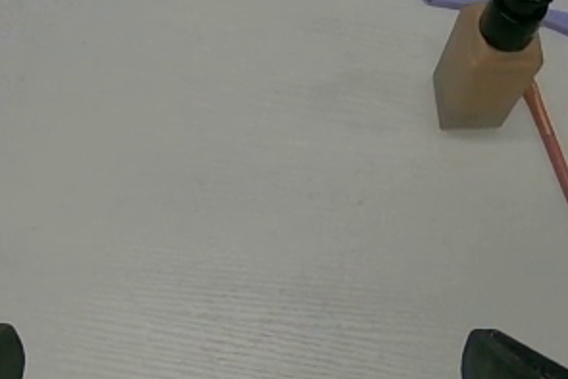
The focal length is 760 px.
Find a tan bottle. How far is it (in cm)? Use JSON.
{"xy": [490, 66], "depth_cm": 31.3}
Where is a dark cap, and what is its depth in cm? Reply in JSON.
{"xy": [515, 12], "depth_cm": 28.7}
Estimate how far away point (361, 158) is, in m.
0.368
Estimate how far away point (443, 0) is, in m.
0.391
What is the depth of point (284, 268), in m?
0.353
